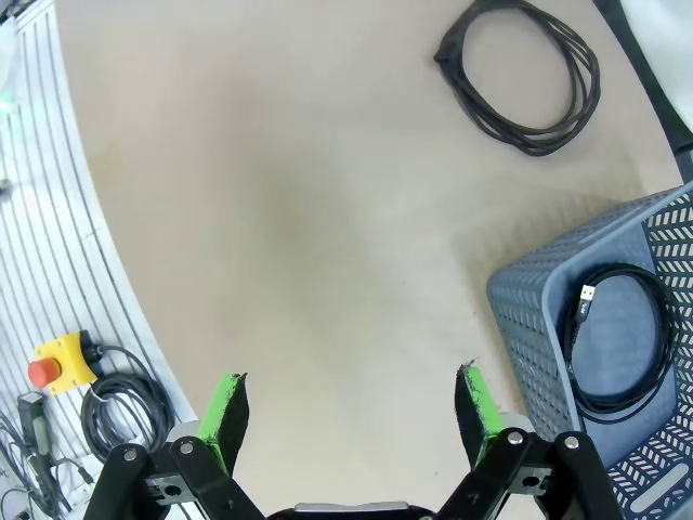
Question: Judging by depth only, is the spot at pixel (107, 119) nearer to the viewer than the yellow emergency-stop box near (54, 363)?
Answer: Yes

Question: How far back from the lens is the grey lead near (125, 412)?
Answer: The depth is 477mm.

Question: what is distance of the spot at pixel (248, 276) to the camera
Answer: Roughly 334mm from the viewpoint.

